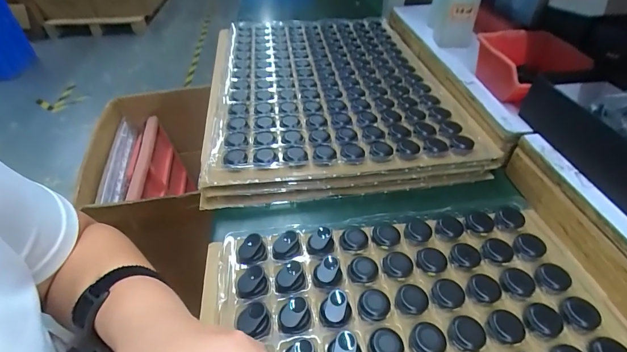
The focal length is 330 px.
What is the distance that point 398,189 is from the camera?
1.409 feet

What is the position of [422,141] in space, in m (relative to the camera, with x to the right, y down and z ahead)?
(0.142, -0.045, 0.434)

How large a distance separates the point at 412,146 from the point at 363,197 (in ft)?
0.296

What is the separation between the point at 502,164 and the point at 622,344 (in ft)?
0.752

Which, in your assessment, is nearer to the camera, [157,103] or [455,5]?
[455,5]

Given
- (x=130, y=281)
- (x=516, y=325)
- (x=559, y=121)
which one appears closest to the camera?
(x=130, y=281)

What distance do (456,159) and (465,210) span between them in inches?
2.71

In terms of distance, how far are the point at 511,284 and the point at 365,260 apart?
0.462ft

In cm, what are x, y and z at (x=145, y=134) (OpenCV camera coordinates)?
(-43.3, -10.6, 86.4)

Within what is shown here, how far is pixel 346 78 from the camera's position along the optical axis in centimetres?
55.7

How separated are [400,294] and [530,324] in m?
0.114

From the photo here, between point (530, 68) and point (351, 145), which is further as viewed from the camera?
point (530, 68)

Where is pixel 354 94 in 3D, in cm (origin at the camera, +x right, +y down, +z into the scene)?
(6.3, -12.7, 52.2)

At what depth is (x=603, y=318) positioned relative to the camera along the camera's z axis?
0.295 metres

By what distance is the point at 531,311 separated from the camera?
1.001 ft

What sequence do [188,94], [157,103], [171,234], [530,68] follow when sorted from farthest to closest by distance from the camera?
[157,103] > [188,94] > [171,234] > [530,68]

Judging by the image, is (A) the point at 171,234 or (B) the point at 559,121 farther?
(A) the point at 171,234

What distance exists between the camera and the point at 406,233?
0.372 metres

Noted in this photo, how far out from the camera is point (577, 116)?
0.404 m

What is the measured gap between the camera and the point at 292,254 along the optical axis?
347 millimetres

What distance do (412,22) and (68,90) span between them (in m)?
2.274

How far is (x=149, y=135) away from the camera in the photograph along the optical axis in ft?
2.830

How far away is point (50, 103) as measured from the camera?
2.085m
